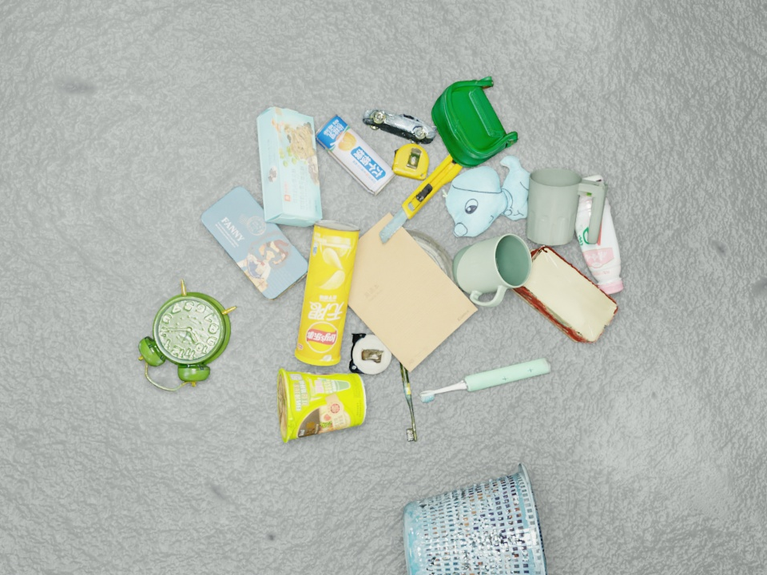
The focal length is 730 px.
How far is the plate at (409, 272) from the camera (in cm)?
118.2
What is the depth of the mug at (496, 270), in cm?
115.3
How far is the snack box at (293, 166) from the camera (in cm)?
111.8
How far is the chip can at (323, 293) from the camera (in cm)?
111.1
